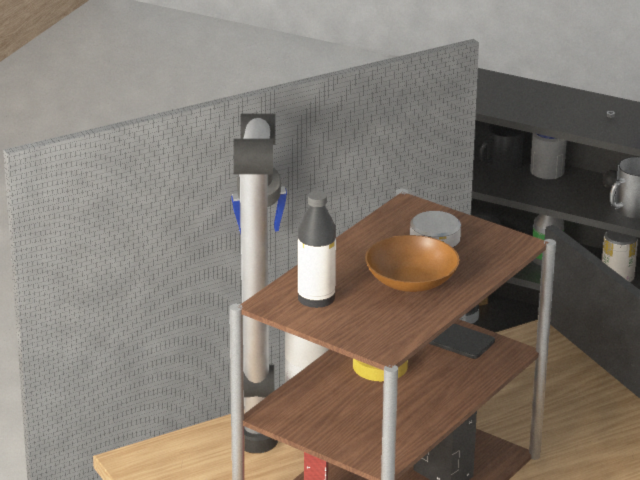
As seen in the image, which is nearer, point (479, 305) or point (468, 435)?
point (468, 435)

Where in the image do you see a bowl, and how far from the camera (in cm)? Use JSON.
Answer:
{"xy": [412, 262], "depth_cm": 360.3}

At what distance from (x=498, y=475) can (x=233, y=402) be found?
0.55 metres

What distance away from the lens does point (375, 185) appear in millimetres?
4337

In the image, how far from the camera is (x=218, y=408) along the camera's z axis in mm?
4395

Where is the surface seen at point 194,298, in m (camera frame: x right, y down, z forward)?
(-0.245, 0.114, 4.237)

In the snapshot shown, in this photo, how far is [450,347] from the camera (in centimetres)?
377.8

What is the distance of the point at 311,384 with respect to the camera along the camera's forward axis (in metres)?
3.69

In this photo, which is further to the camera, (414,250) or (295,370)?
(295,370)

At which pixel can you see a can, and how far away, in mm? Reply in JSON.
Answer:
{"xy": [437, 226], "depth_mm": 3651}

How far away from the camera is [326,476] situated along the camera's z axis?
12.035 feet

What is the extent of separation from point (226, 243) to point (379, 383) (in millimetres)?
639

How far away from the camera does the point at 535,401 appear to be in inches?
150.83

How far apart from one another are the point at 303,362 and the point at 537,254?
485mm

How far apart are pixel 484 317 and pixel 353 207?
849mm

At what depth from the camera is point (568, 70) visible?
7.00m

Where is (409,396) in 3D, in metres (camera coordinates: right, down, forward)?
(0.151, 0.264, 3.660)

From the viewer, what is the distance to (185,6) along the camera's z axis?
7.55 m

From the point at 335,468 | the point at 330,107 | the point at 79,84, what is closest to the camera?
the point at 335,468
